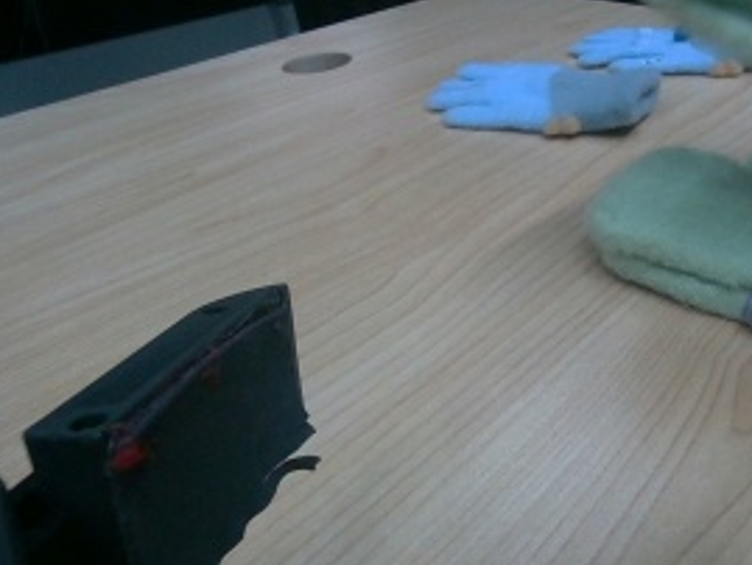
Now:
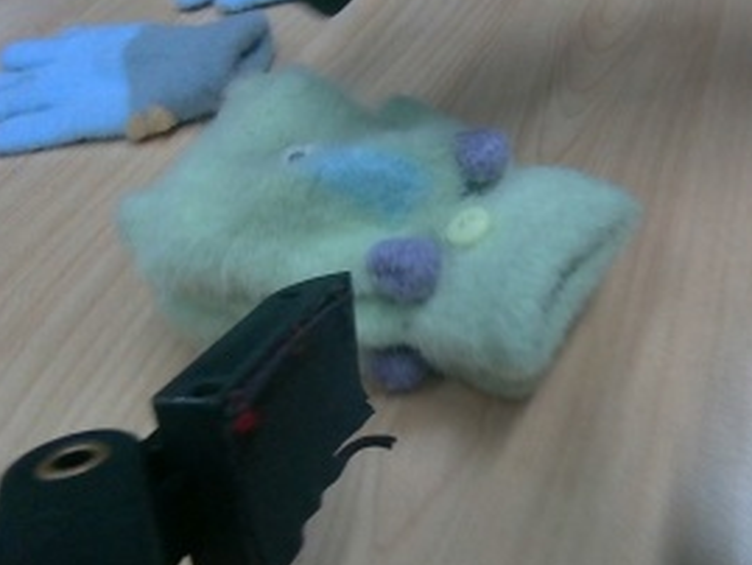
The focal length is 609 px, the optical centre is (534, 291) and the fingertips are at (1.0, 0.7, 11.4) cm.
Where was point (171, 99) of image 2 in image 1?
[584, 113]
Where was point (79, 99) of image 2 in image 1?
[513, 102]
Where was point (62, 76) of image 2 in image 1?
[503, 87]
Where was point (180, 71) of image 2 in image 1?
[594, 96]
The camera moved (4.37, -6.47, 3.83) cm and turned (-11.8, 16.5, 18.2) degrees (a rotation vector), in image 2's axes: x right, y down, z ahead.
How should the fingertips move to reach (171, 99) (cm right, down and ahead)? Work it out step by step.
In image 1: (584, 113)
Lens distortion: small
Corrected for the turn = (584, 113) rotated by (11.8, -16.5, -18.2) degrees = (318, -20)
Shift in x = 318 − 171 = 147 px
Pixels from centre = 318 − 534 = -216 px
Depth = (focal length × move right − pixels from centre × move ahead) / shift = (609 × 4.37 − (-216) × 3.83) / 147 = (2661.33 − (-827.28)) / 147 = 3488.61 / 147 = 23.7 cm
Right of the camera = (x − centre x) × depth / focal length = (171 − 534) × 23.7 / 609 = -14.1 cm
Down from the camera = (y − centre y) × depth / focal length = (99 − 291) × 23.7 / 609 = -7.5 cm
From the fingertips = (right, down, depth) − fingertips = (-14.1, -7.5, 23.7) − (1.0, 0.7, 11.4) = (-15.1, -8.2, 12.3) cm
If I closed now, would that point be between the fingertips? no
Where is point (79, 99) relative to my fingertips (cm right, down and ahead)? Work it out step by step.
In image 1: (513, 102)
Lens distortion: small
Corrected for the turn = (513, 102) rotated by (11.8, -16.5, -18.2) degrees = (230, -16)
Shift in x = 230 − 79 = 151 px
Pixels from centre = 230 − 534 = -304 px
Depth = (focal length × move right − pixels from centre × move ahead) / shift = (609 × 4.37 − (-304) × 3.83) / 151 = (2661.33 − (-1164.32)) / 151 = 3825.65 / 151 = 25.3 cm
Right of the camera ≈ -19.1 cm
Down from the camera ≈ -8.1 cm
From the fingertips = (right, down, depth) − fingertips = (-19.1, -8.1, 25.3) − (1.0, 0.7, 11.4) = (-20.1, -8.8, 13.9) cm
If I closed now, would that point be between the fingertips? no
